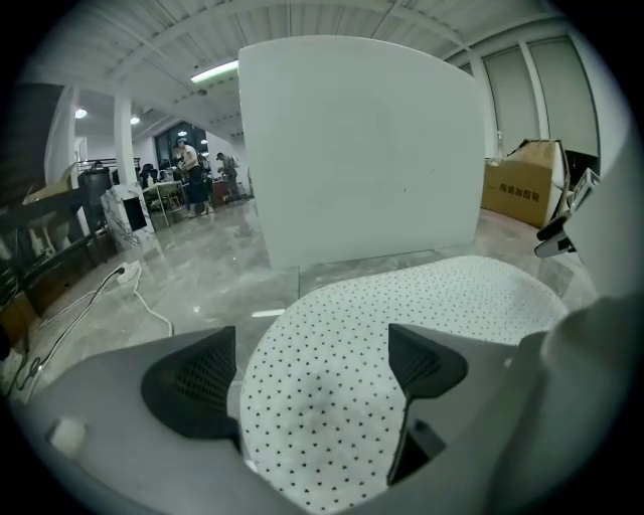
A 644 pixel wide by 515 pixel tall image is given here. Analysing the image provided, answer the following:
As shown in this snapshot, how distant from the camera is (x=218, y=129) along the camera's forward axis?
3.92m

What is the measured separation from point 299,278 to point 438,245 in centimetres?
44.6

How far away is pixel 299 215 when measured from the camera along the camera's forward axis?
35.4cm

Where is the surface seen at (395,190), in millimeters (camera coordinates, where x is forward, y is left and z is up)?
(333, -193, 158)

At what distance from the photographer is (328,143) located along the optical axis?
284 millimetres

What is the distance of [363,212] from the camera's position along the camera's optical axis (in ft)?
1.17

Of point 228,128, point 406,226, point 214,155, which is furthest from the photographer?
point 214,155

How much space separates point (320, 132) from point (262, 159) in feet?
0.46

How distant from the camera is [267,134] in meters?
0.27

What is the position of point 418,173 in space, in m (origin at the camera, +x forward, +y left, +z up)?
(0.313, -0.253, 0.204)

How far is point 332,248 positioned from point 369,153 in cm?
25.0

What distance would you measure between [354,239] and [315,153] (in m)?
0.23

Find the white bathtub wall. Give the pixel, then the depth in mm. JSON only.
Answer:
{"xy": [361, 151], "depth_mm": 292}

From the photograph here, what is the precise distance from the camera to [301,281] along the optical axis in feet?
1.19

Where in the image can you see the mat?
(404, 319)

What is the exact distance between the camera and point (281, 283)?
36.3 centimetres

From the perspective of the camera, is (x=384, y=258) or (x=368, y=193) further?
(x=384, y=258)

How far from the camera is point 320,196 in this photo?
0.34 meters

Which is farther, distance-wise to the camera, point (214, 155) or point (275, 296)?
point (214, 155)
